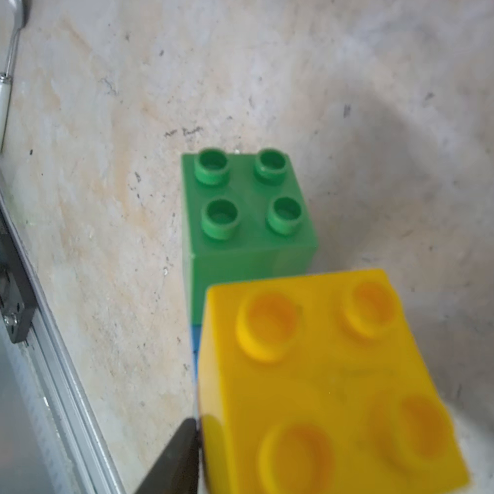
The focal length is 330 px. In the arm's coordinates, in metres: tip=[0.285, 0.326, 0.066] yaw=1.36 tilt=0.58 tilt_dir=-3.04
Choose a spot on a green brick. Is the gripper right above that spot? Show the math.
Green brick: at (265, 215)
Spot straight below the gripper: (299, 369)
Error right in the picture: about 0.000 m
Error up in the picture: about 0.054 m
Picture right, in the arm's axes = (cos(yaw), sin(yaw)) = (cos(1.36), sin(1.36)) = (0.209, 0.978)
Picture up, in the arm's axes = (-sin(yaw), cos(yaw)) = (-0.978, 0.209)
Move = error right * picture right + error up * picture up = 0.000 * (0.209, 0.978) + 0.054 * (-0.978, 0.209) = (-0.053, 0.011) m
New position = tip + move = (0.285, 0.326) + (-0.053, 0.011) = (0.232, 0.337) m
Distance to move = sqrt((-0.053)^2 + 0.011^2) = 0.054 m
Lined up (within 0.02 m)? 0.054 >= 0.02, so no
